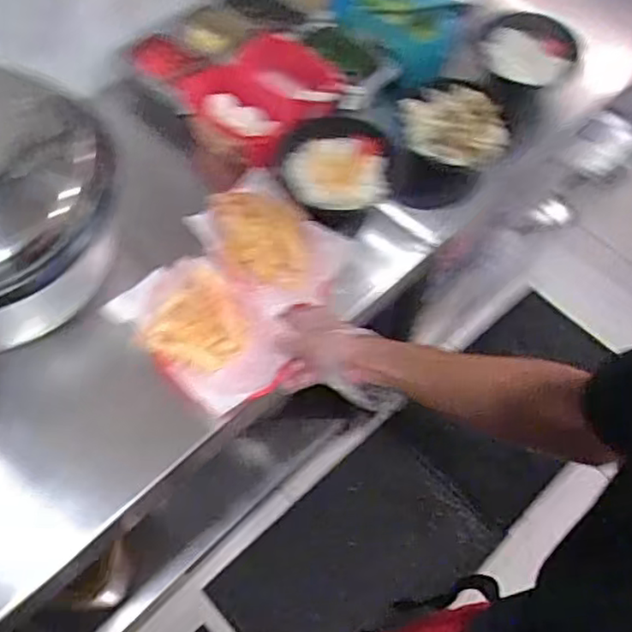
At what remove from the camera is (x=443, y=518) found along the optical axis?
1549 millimetres

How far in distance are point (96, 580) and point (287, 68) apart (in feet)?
3.191

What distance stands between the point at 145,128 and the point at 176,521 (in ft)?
2.560

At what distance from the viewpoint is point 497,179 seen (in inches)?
41.26

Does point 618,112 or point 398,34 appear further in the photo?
point 618,112

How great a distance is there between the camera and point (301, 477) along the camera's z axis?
152.7cm

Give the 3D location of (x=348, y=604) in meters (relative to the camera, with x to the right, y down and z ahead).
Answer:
(0.073, 0.653, 1.473)

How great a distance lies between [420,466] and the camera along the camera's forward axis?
158.2cm

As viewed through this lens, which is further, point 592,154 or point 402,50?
point 592,154

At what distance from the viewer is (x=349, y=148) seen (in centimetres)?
97.6

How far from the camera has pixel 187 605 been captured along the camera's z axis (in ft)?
4.682

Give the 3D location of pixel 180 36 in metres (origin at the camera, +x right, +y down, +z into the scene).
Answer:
(-0.225, -0.464, 1.079)

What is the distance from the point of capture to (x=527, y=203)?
1412mm

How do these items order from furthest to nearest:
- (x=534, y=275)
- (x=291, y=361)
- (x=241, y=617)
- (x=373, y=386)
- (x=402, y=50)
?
(x=534, y=275) > (x=241, y=617) > (x=402, y=50) > (x=291, y=361) > (x=373, y=386)

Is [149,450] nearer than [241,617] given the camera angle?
Yes

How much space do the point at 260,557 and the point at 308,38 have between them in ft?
3.658

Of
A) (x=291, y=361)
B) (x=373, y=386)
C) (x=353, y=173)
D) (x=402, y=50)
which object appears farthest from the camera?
(x=402, y=50)

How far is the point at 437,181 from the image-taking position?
3.189ft

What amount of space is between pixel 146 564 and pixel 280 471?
34.6 cm

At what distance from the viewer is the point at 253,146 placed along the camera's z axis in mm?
977

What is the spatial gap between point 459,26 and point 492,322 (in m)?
0.963

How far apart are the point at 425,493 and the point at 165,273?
3.232 ft

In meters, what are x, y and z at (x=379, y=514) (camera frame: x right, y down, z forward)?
(0.153, 0.476, 1.563)
